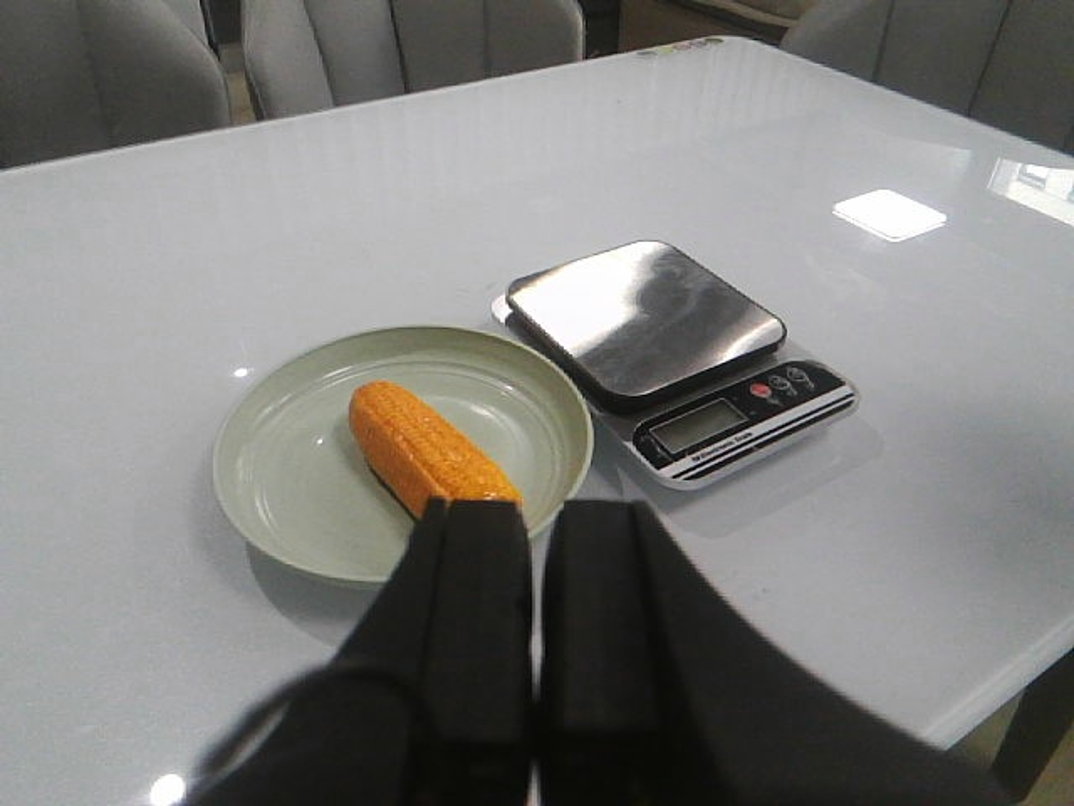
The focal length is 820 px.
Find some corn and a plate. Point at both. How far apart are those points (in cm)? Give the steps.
Corn: pixel (420, 454), depth ≈ 40.1 cm
Plate: pixel (299, 494), depth ≈ 42.5 cm
Offset in the image plane ≈ 7.0 cm
Depth offset = 42.5 - 40.1 = 2.4 cm
Distance = √(offset in the image plane² + depth offset²) = √(7.0² + 2.4²) = 7.4 cm
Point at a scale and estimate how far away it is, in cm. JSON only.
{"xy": [688, 370], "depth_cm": 47.0}
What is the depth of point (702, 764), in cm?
6.5
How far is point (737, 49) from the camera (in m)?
1.064
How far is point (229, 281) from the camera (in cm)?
61.1
